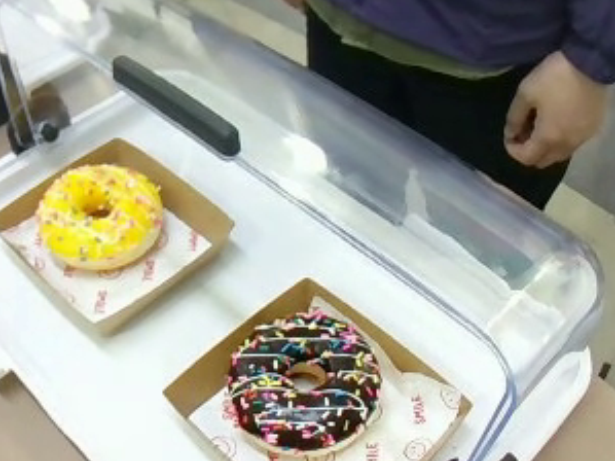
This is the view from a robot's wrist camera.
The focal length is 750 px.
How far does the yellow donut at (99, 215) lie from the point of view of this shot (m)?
0.540 meters.

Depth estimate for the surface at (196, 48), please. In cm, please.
43.9 centimeters.

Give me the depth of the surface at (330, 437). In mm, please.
422 millimeters.

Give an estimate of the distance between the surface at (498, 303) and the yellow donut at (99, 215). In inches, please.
12.9 inches.

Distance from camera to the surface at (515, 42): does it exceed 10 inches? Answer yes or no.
Yes.

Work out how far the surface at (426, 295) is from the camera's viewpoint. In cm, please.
31.1 centimeters.

